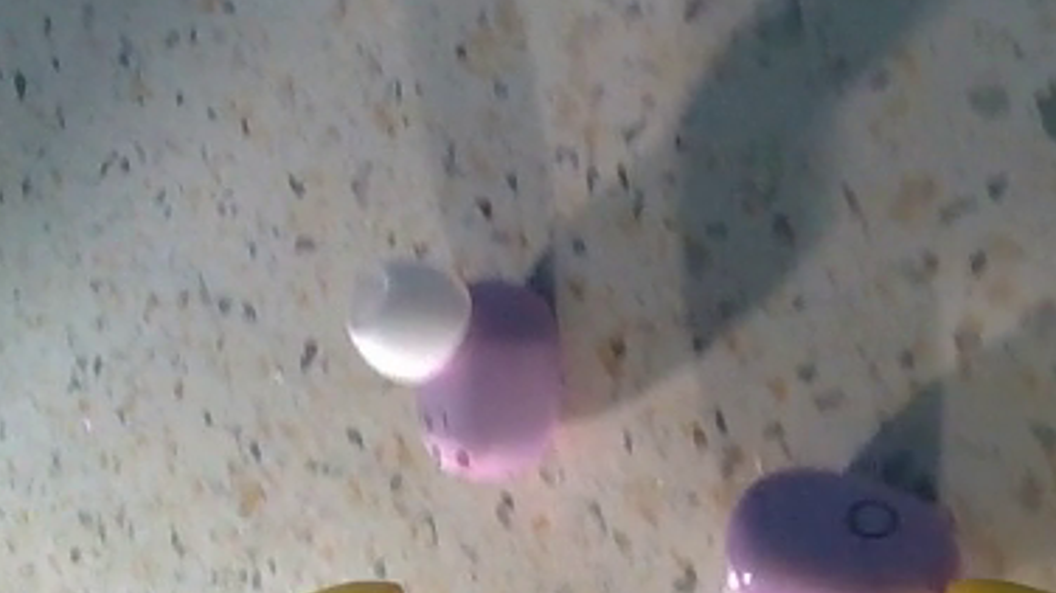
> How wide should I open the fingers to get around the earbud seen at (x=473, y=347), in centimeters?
2.2 cm.
